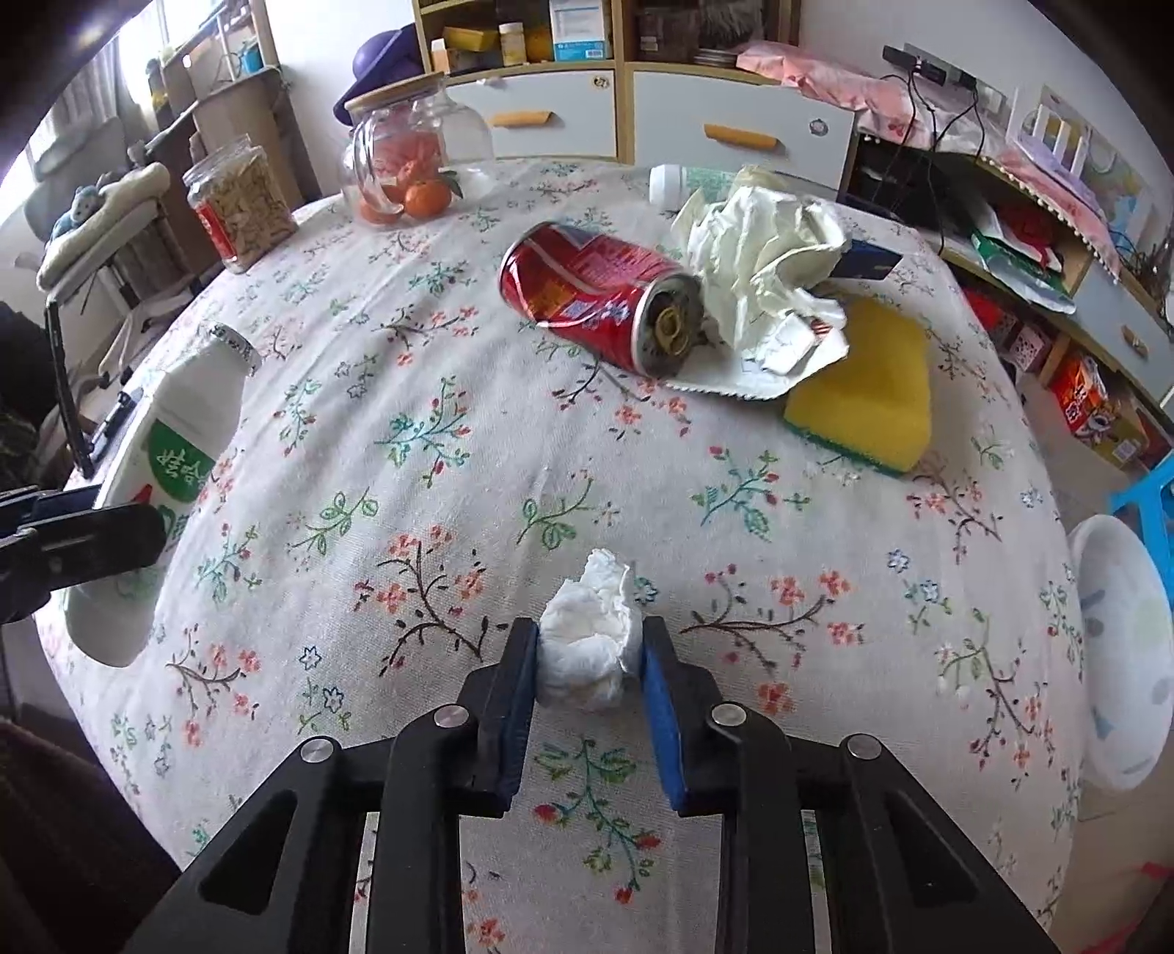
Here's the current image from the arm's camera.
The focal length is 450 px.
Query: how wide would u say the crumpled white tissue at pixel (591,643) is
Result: Roughly 27mm.
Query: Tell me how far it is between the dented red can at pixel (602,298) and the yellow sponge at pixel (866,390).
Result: Roughly 110mm.
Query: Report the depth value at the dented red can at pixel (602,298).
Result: Roughly 168mm.
